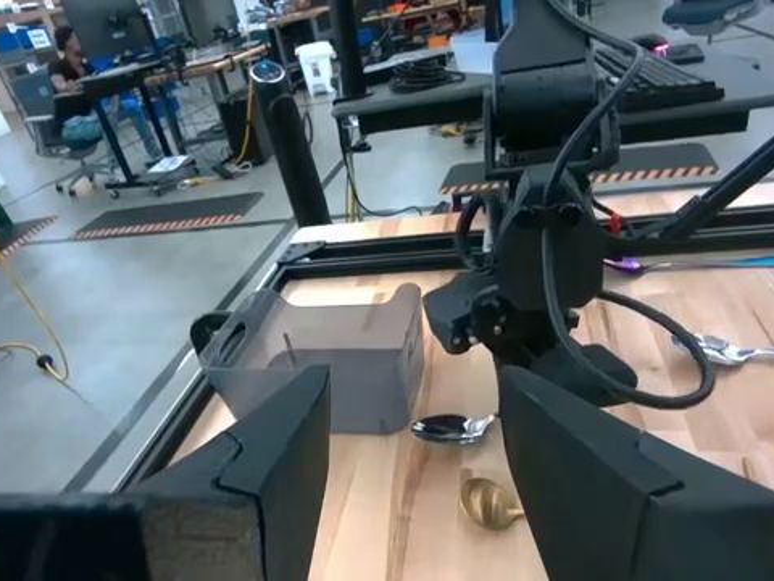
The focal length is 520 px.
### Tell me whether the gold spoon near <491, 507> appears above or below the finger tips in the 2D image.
Below

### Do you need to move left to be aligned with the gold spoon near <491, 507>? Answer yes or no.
No

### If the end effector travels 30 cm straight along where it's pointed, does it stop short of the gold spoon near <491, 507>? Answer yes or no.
No

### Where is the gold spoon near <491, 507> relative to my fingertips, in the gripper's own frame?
7.8 cm to the right, 21.8 cm down, 20.6 cm forward

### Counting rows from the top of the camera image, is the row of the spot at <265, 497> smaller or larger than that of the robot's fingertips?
Larger

